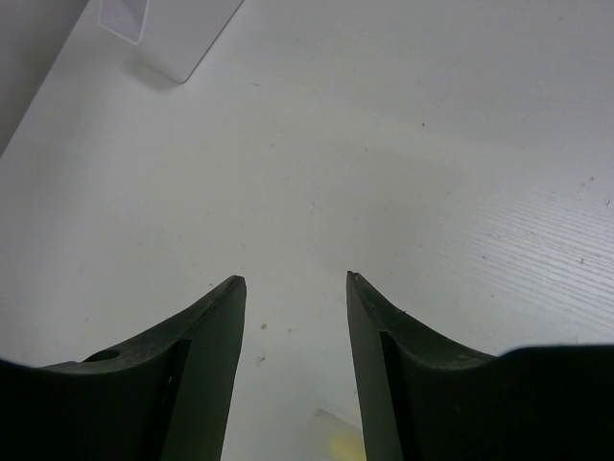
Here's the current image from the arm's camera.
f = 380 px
Question: Work out how far the point at (429, 23) is from the camera's viewpoint. Give it in millimetres.
Answer: 341 millimetres

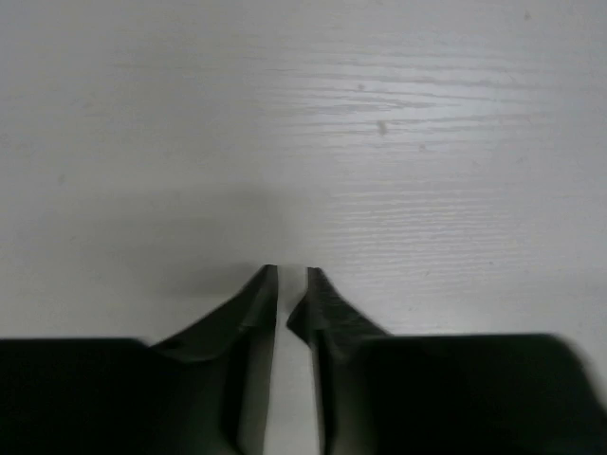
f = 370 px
Question: Work out how far the point at (543, 108) is from the camera's viewpoint. Give it in millimetres.
Answer: 164 millimetres

